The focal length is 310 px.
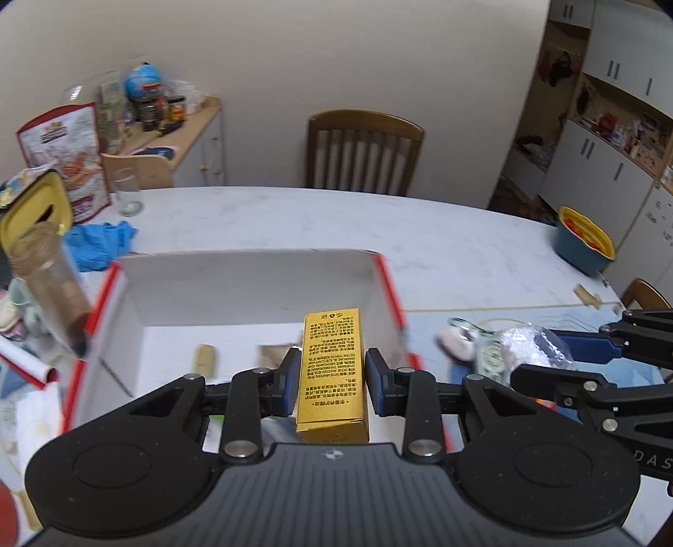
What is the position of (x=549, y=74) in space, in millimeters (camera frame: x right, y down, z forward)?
(2089, -1982, 1987)

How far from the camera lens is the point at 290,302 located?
1.155 ft

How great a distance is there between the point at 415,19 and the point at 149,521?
4.302ft

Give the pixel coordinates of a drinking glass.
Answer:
(128, 194)

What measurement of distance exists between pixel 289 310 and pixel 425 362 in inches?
6.86

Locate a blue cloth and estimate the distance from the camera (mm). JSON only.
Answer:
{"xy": [101, 244], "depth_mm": 379}

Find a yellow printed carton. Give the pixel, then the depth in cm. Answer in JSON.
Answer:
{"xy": [332, 337], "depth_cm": 15.9}

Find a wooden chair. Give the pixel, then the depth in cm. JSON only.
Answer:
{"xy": [364, 152], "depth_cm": 117.6}

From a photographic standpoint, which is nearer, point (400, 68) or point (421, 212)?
point (421, 212)

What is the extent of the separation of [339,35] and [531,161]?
93.42 inches

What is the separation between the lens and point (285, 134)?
1.125 meters

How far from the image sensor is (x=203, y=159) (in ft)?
2.756

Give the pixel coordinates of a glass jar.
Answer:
[46,278]

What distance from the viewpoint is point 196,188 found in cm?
58.0

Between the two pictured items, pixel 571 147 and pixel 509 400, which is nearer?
pixel 509 400

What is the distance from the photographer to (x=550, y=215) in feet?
7.360

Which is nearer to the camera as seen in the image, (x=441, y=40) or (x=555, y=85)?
(x=441, y=40)

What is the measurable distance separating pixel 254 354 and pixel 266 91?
102.4cm

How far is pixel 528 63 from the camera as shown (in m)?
0.923

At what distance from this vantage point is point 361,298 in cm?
36.3

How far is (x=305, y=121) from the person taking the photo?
109.8 cm

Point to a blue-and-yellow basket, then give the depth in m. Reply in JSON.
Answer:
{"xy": [585, 244], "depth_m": 0.496}

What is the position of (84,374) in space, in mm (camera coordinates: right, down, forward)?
(-199, 75, 186)
